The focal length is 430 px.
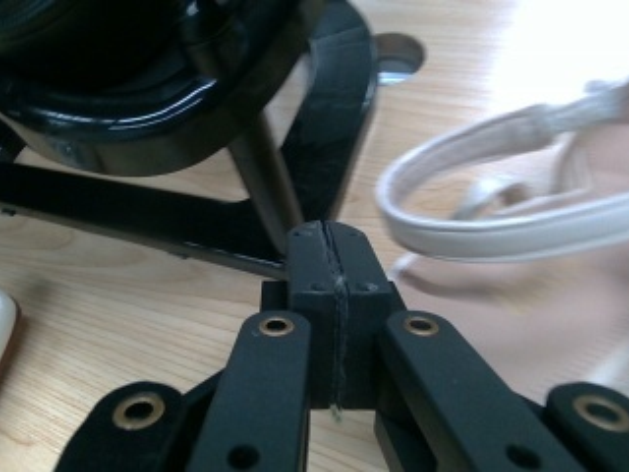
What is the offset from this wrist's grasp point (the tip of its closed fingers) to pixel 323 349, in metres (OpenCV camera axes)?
(0.000, 0.015, -0.033)

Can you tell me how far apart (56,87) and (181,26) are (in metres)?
0.045

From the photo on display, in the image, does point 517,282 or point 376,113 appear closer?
point 517,282

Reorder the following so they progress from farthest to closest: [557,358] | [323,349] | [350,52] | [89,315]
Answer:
[350,52] → [89,315] → [557,358] → [323,349]

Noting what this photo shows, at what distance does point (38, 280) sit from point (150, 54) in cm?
16.1

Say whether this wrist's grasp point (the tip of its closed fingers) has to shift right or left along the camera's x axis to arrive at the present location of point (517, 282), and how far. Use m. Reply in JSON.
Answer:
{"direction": "right", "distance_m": 0.080}

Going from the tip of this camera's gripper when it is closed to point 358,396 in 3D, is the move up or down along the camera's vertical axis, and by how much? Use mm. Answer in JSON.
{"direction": "down", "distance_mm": 24}

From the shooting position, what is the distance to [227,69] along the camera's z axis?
4.23 inches

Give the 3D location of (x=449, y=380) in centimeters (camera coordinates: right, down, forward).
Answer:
(1.9, 2.0, 6.1)

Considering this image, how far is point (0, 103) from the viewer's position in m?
0.117

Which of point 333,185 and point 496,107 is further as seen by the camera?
point 496,107

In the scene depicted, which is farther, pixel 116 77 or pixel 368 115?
pixel 368 115

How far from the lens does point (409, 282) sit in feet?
0.606

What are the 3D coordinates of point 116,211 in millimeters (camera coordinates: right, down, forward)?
(-106, -13, 222)

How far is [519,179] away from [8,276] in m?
0.269

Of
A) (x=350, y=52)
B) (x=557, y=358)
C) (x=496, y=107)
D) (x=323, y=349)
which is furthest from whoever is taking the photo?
(x=350, y=52)

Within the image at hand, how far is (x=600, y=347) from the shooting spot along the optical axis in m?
0.160

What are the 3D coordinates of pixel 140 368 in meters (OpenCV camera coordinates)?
(-0.077, 0.059, 0.184)

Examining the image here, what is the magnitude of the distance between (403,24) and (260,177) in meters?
0.193

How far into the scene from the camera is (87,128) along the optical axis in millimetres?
112

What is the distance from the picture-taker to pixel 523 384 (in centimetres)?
15.7

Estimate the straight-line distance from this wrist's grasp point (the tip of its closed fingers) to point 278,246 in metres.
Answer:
0.066

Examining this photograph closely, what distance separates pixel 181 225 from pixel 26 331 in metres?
0.095

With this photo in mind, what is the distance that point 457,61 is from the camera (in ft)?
0.822

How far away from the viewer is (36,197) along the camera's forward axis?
0.240 metres

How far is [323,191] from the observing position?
0.672ft

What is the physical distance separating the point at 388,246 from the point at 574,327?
77mm
